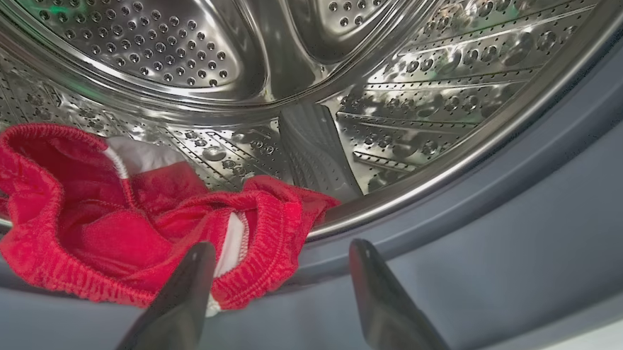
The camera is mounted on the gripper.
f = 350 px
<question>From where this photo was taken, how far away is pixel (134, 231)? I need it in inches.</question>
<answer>Approximately 7.0 in.</answer>
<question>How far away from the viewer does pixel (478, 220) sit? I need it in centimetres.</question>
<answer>Its depth is about 16.1 cm.</answer>
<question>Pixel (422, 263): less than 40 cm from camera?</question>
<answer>yes</answer>
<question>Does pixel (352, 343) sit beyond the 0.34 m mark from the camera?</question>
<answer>no</answer>
